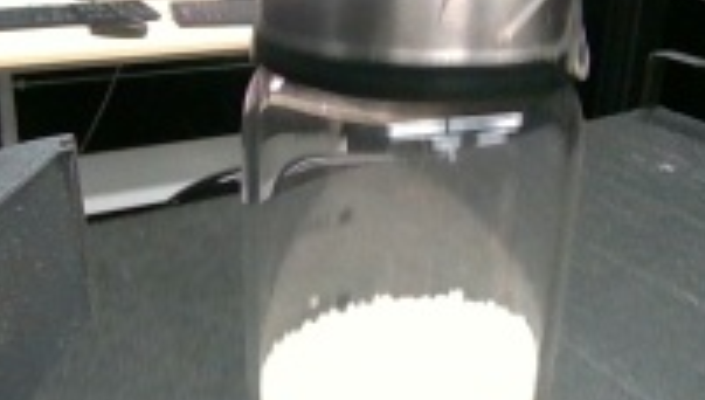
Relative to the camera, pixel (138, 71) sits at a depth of 195.7 centimetres.
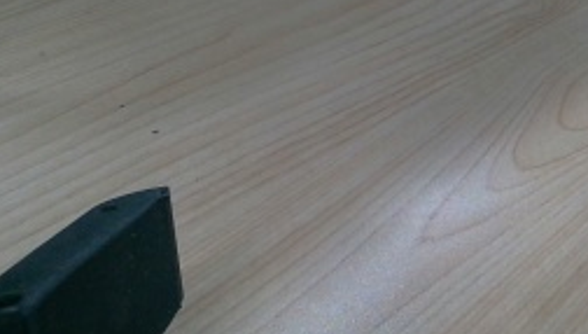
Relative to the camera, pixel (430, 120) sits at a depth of 15.9 centimetres.
